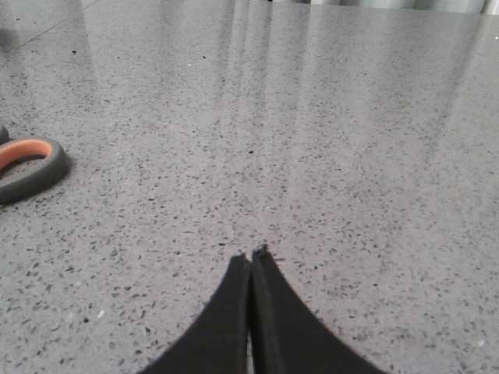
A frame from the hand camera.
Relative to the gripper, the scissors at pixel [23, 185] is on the left.
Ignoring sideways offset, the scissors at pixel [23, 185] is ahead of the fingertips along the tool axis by 3.5 inches.
